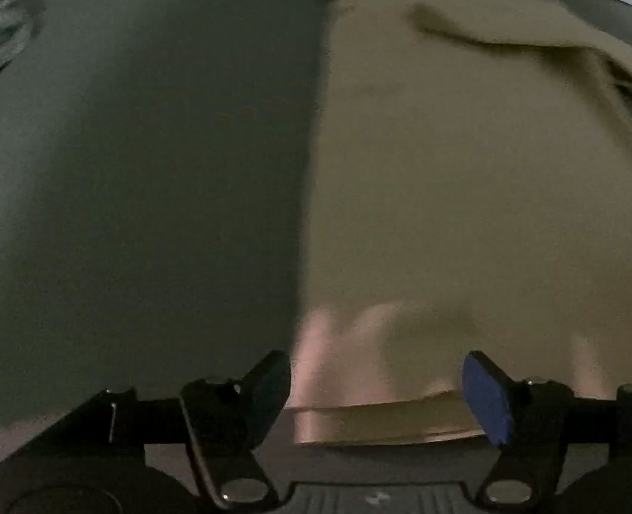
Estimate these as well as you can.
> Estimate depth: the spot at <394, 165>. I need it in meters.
0.274m
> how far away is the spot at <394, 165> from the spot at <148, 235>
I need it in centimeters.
15.7cm
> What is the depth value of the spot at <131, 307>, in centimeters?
23.0cm
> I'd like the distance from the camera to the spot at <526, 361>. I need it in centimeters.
20.7cm
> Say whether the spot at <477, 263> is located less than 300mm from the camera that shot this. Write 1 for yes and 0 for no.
1
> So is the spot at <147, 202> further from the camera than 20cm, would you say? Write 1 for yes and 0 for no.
1
